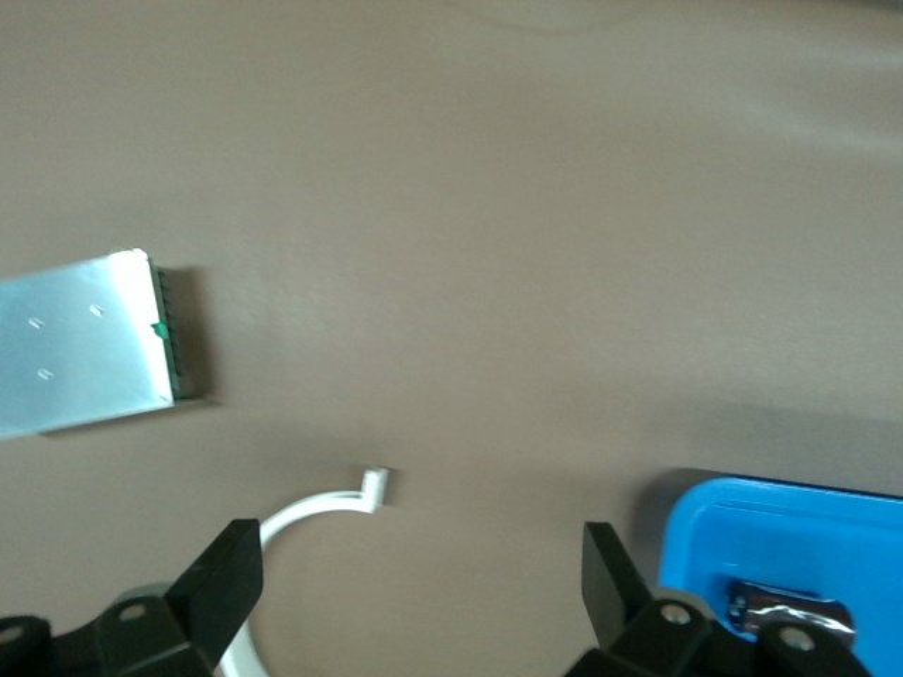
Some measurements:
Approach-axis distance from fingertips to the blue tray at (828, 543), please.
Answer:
The blue tray at (828, 543) is 0.171 meters ahead.
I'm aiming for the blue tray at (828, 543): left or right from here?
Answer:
Hmm, right.
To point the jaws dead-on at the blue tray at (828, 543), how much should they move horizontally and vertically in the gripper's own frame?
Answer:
Move 0.244 meters right and 0.078 meters down.
